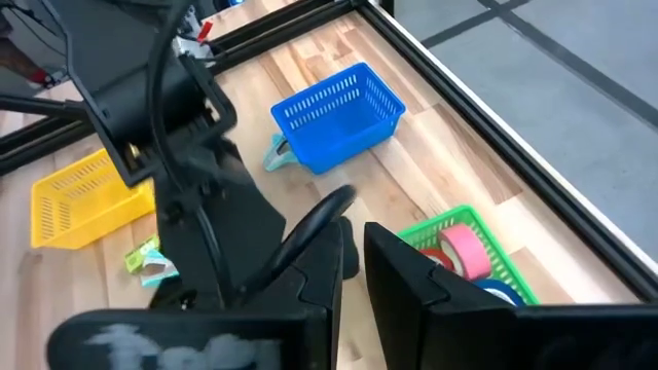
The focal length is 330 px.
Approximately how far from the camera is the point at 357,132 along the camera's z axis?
1.644 feet

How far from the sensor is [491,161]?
43.8cm

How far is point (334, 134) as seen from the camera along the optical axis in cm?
50.4

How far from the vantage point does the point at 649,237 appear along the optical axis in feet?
3.930

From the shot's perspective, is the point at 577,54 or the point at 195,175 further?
the point at 577,54

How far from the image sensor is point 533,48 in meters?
1.700

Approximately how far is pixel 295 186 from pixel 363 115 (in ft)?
0.500

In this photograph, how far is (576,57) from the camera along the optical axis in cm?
163.0

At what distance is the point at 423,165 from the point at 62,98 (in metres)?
0.691

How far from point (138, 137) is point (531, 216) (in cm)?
41.1

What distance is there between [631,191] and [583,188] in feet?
0.541

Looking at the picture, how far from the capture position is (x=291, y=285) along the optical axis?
6.6 centimetres

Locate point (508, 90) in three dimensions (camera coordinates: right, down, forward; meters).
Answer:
(0.869, -0.447, 1.599)

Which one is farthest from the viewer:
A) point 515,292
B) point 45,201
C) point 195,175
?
point 45,201

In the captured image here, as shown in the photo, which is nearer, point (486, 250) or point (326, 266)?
point (326, 266)

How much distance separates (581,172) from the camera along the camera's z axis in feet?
4.434

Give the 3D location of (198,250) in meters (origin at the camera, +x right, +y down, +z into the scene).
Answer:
(-0.065, 0.033, 0.168)

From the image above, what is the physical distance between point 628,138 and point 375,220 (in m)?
1.556

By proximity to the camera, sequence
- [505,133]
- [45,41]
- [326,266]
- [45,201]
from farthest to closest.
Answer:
[45,41]
[45,201]
[505,133]
[326,266]

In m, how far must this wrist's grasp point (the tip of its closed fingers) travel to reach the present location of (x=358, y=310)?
0.296

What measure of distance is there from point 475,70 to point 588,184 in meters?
0.745

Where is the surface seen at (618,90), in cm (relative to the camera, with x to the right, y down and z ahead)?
(131.8, -42.1, 150.0)

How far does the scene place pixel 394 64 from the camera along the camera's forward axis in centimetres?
55.4

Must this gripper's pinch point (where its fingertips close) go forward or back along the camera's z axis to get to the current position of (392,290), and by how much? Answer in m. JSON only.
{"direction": "back", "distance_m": 0.030}

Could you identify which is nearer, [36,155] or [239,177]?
[239,177]

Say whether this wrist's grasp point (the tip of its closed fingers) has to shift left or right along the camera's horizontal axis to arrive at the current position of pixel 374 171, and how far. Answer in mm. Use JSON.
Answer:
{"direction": "right", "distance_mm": 54}

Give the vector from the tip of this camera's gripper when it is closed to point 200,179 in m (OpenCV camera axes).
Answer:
(-0.070, -0.021, 0.048)
